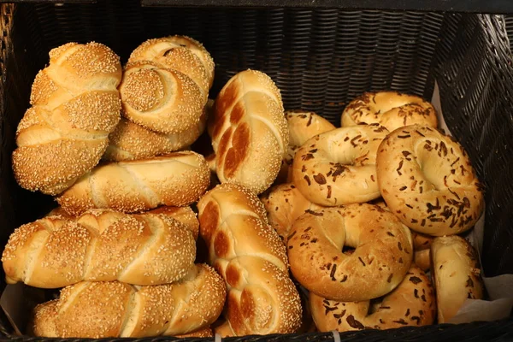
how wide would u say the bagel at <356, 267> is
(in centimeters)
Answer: 11.3 cm.
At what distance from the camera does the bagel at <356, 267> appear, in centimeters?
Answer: 71.1 cm.
